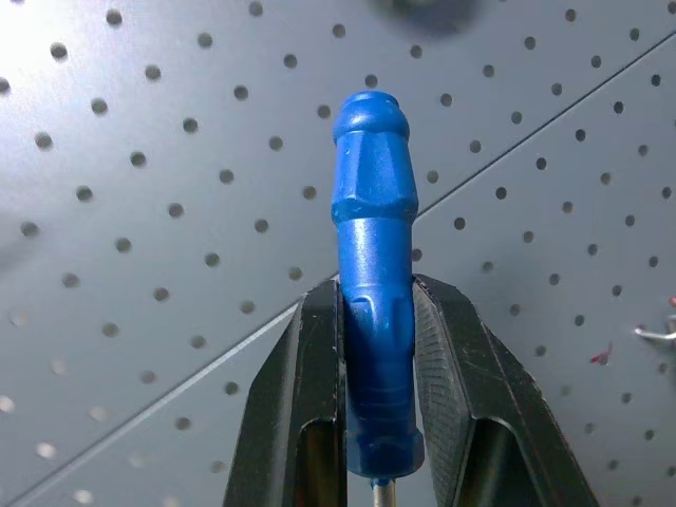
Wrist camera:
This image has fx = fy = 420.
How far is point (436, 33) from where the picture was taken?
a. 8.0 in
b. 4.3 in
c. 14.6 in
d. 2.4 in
a
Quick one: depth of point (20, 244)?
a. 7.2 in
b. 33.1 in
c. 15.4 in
a
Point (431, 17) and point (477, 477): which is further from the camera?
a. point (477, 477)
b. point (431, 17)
b
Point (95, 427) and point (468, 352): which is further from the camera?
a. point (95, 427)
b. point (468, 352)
a
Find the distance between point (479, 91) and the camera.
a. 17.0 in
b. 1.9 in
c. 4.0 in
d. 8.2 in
d
